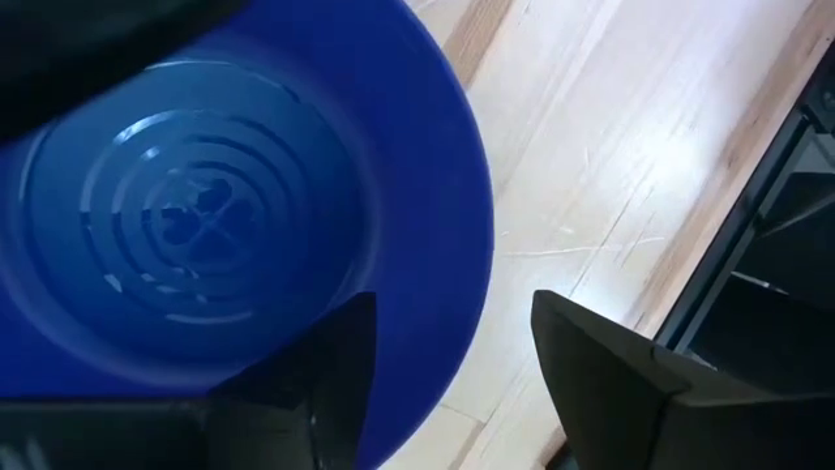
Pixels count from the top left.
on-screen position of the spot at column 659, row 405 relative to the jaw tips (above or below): below
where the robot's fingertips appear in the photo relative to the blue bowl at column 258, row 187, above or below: below
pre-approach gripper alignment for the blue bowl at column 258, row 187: left: 5.7 cm, then up: 2.8 cm
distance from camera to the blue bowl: 12.1 cm
